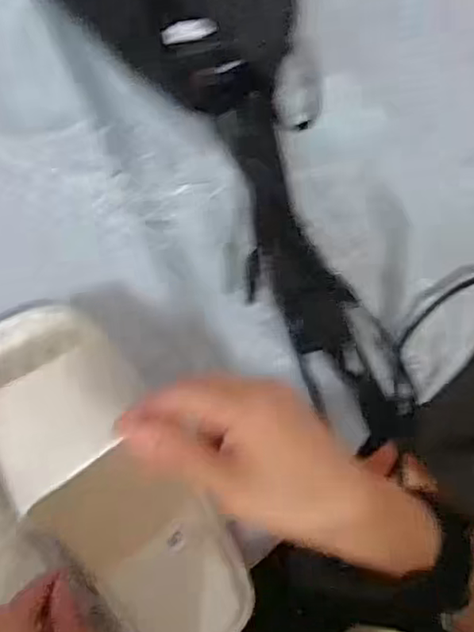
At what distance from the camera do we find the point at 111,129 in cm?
43.7

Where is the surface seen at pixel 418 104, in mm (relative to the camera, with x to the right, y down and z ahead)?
(129, -151, 468)

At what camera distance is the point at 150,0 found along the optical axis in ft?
1.325

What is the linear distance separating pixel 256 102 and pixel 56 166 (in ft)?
0.474

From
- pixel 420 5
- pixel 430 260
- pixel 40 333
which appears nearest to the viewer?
pixel 40 333

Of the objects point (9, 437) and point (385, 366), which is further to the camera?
point (385, 366)

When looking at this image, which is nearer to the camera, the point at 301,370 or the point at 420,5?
the point at 301,370

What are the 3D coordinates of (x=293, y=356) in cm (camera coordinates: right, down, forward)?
(3.6, 2.6, 41.2)

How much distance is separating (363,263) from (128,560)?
0.240m

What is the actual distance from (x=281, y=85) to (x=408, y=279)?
0.161 meters

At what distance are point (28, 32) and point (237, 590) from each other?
401mm

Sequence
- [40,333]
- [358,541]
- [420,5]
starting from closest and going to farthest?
1. [358,541]
2. [40,333]
3. [420,5]

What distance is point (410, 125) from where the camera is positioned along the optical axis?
0.463 m

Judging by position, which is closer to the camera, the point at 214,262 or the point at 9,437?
the point at 9,437

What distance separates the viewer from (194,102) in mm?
437

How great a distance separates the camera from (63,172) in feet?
1.403

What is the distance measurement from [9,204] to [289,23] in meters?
0.229

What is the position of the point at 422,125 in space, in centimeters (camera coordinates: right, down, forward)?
(13.1, -13.6, 46.6)

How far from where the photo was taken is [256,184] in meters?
0.436

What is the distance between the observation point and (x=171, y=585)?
1.218 ft

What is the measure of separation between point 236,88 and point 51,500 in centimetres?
29.3

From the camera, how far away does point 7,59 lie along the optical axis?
441 mm

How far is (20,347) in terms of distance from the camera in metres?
0.391
